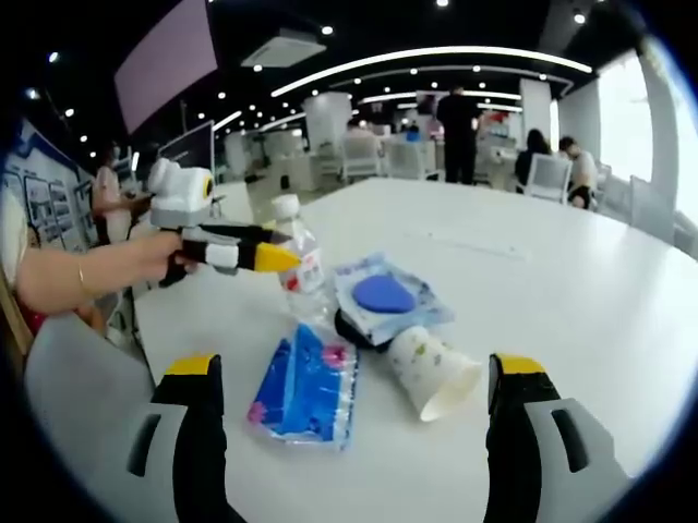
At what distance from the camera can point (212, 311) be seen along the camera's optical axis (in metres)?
0.350

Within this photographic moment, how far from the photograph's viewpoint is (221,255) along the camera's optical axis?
198mm

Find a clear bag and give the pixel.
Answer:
(387, 296)

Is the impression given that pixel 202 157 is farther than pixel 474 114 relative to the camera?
No

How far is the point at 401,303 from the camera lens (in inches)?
11.30

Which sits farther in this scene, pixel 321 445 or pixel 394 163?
pixel 394 163

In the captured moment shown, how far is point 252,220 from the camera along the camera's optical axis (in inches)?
78.91

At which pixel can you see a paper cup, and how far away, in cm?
(432, 378), 15.9 cm

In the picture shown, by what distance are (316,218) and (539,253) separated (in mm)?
619

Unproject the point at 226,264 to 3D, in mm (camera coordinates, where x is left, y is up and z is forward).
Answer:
(123, -7, 201)

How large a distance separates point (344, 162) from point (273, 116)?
3.162m

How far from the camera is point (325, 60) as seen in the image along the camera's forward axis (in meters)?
3.150

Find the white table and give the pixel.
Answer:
(566, 315)

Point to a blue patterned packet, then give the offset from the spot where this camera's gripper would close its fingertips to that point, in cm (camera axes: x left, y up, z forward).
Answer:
(305, 389), offset (6.0, -8.0, 7.8)

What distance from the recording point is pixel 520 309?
10.65 inches

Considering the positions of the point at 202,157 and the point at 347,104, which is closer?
the point at 202,157

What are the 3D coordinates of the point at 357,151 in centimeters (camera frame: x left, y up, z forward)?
(-4.9, 133.7, 272.9)

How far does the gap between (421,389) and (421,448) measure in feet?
0.212

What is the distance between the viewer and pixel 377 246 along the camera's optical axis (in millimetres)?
490

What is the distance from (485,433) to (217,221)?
0.381m

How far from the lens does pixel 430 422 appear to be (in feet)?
0.556
